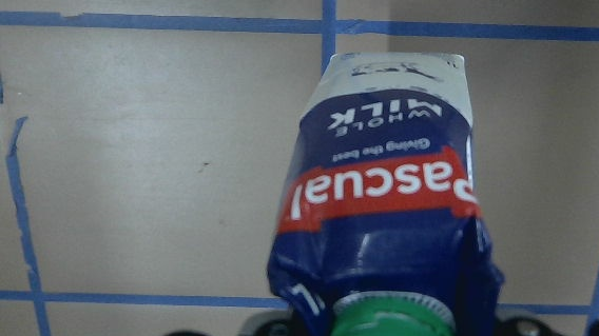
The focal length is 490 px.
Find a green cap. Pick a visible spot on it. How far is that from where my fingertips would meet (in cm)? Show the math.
Where the fingertips would meet: at (375, 285), depth: about 16.0 cm
Green cap: at (378, 330), depth: about 10.9 cm
Forward = object depth - fingertip depth = 10.9 - 16.0 = -5.1 cm
Right of the fingertips: about -0.3 cm
Down from the fingertips: about -0.8 cm
Distance = sqrt(forward^2 + right^2 + down^2) = sqrt((-5.1)^2 + (-0.3)^2 + (-0.8)^2) = 5.2 cm
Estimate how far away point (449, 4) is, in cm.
34.5
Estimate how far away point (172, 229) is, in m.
0.402
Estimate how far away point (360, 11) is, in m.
0.346
